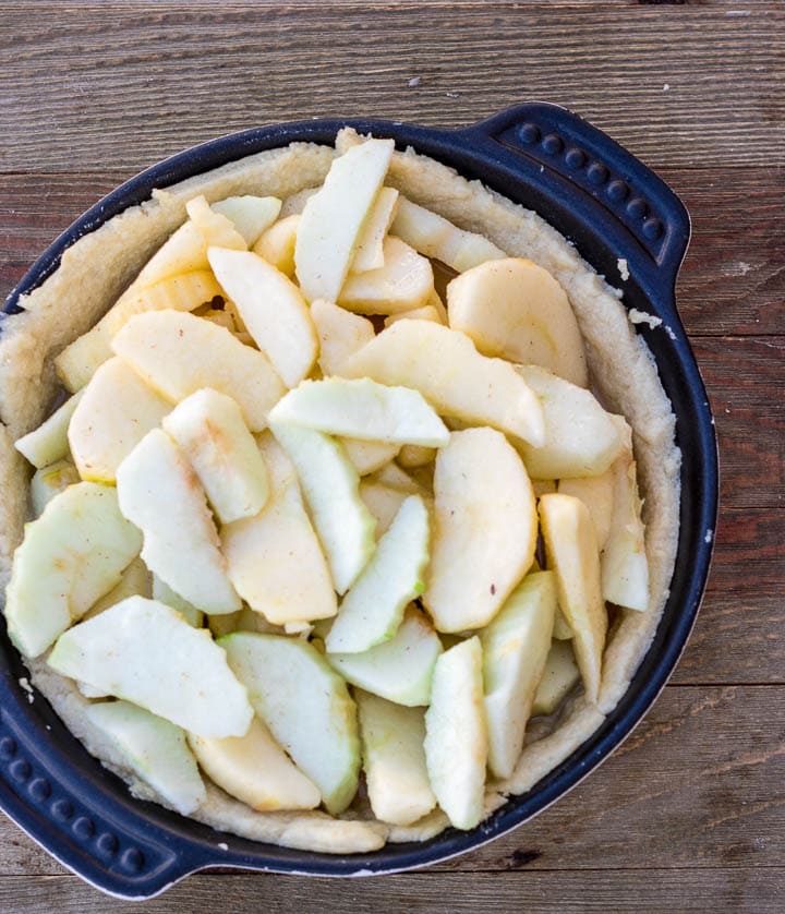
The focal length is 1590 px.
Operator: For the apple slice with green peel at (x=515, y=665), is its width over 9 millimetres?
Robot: yep
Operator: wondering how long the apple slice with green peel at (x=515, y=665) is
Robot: 67 millimetres
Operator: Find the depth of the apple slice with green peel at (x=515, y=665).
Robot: 514 millimetres
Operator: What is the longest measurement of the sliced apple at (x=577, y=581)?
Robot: 69 millimetres
